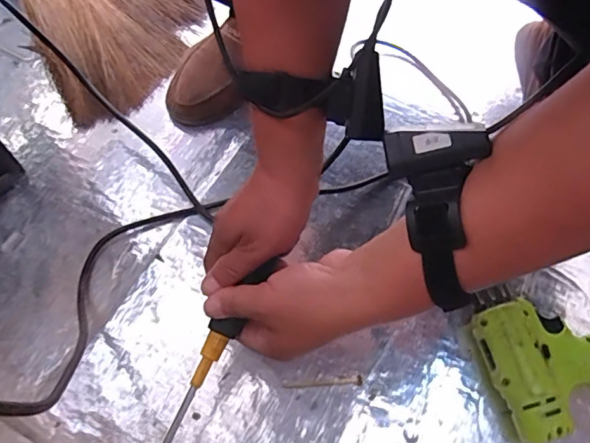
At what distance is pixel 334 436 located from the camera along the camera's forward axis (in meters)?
0.457

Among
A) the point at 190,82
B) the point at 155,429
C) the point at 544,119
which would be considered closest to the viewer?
the point at 544,119

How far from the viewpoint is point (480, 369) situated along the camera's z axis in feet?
1.573

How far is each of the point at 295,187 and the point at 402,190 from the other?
0.743 ft

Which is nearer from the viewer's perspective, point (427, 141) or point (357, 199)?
point (427, 141)

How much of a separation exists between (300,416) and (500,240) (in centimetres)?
26.7

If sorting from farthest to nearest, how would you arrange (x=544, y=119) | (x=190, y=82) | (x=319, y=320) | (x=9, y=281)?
(x=190, y=82), (x=9, y=281), (x=319, y=320), (x=544, y=119)

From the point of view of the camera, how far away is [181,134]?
1.900 feet

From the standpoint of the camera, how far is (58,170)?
0.570 meters

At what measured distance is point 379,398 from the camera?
0.472m

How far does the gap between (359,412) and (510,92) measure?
0.461m

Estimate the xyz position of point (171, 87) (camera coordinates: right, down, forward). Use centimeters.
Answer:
(-15.1, -16.9, 59.2)

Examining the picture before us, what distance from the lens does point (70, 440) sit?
0.455 m

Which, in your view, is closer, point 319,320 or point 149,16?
point 319,320

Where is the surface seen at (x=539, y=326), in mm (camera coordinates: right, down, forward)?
(236, 99, 458)

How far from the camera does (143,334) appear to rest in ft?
1.630

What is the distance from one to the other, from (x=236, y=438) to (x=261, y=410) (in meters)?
0.030

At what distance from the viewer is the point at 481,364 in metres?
0.482

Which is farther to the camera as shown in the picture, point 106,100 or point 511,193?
point 106,100

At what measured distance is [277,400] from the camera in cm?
46.7

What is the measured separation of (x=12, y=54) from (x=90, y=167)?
0.214m

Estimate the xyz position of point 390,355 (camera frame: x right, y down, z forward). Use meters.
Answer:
(0.096, 0.128, 0.486)

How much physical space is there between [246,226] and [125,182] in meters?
0.244
